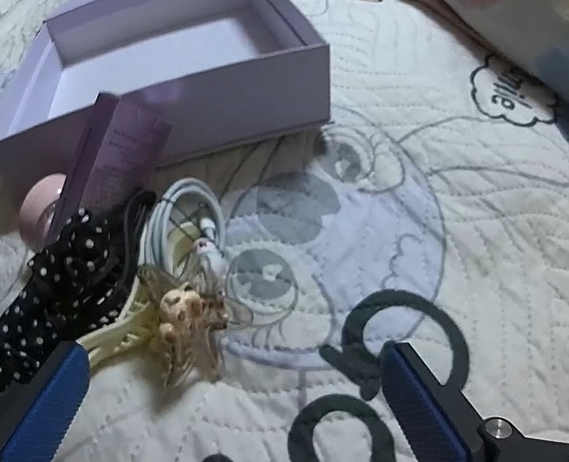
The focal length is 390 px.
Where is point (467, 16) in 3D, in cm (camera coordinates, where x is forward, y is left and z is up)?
(33.9, -20.0, 22.3)

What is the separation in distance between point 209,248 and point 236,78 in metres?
0.096

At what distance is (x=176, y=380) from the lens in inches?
6.47

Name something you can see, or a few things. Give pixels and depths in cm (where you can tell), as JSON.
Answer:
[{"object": "pink jar", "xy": [39, 213], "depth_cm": 17.6}, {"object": "black polka-dot scrunchie", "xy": [59, 295], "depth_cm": 15.0}, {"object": "purple carton", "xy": [124, 160], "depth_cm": 18.8}, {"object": "coiled white cable", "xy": [180, 218]}]

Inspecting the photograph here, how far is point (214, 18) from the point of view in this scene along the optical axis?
0.363 m

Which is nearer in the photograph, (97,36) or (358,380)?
(358,380)

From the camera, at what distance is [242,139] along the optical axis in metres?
0.243

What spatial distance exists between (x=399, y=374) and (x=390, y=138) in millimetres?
200

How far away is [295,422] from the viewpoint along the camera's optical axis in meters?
0.158

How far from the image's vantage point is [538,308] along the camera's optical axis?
19.2cm

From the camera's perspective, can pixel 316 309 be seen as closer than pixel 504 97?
Yes

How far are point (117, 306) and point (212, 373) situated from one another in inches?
2.17

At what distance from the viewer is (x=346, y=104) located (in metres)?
0.279

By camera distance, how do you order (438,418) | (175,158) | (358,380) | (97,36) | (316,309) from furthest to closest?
(97,36)
(175,158)
(316,309)
(358,380)
(438,418)

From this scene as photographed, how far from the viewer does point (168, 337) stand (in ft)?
0.472

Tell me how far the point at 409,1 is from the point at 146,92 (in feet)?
1.163

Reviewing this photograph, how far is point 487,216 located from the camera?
9.04 inches

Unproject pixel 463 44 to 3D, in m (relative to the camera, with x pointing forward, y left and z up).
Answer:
(0.346, -0.191, 0.190)
